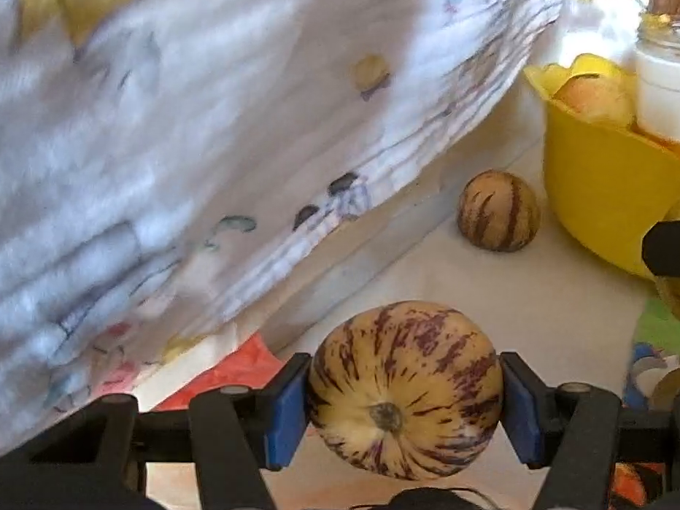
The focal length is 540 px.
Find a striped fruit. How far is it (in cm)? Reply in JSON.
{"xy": [406, 388], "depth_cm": 12.0}
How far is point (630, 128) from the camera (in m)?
0.307
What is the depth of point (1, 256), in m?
0.066
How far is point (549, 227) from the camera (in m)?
0.358
